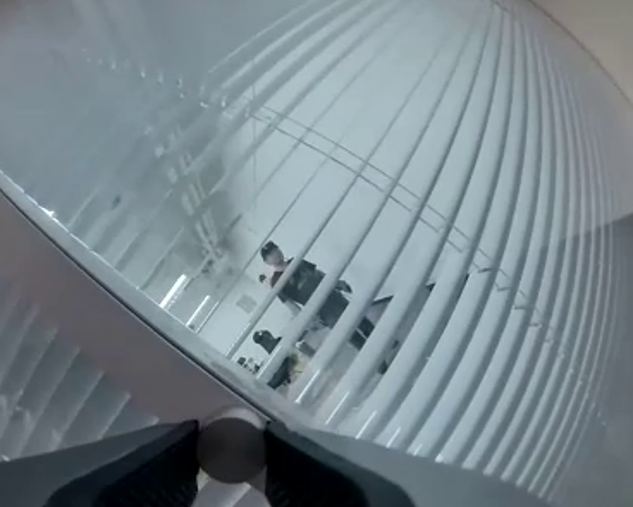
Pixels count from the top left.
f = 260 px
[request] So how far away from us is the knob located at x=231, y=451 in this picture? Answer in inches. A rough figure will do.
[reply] 3
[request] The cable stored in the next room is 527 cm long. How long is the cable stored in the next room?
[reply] 527 cm
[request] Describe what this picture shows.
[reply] A tilted, curved-looking view of pale slats with small dark-clothed figures visible among them, and the dark jaws of a gripper at the bottom edge.
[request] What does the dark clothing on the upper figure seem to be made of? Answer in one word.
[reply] Fabric
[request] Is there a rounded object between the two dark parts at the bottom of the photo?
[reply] Yes, there is.
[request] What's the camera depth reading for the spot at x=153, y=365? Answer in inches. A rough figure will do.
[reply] 4
